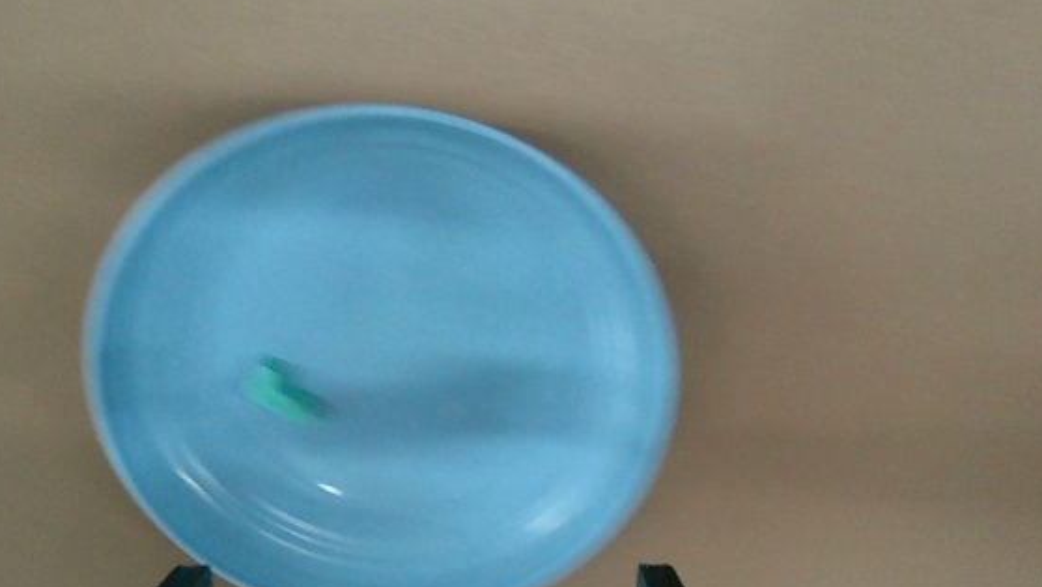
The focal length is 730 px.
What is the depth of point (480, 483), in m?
0.28
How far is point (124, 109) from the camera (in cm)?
23.4
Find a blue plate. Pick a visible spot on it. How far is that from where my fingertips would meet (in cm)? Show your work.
Where the fingertips would meet: pixel (427, 581), depth ≈ 16.4 cm
Blue plate: pixel (381, 363), depth ≈ 26.4 cm
Ahead = object depth − fingertip depth = 26.4 − 16.4 = 10.0 cm
Right of the fingertips ≈ -2.3 cm
Down from the fingertips ≈ -4.2 cm
Distance = √(ahead² + right² + down²) = √(10.0² + (-2.3)² + (-4.2)²) = 11.1 cm
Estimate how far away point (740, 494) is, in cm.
29.7
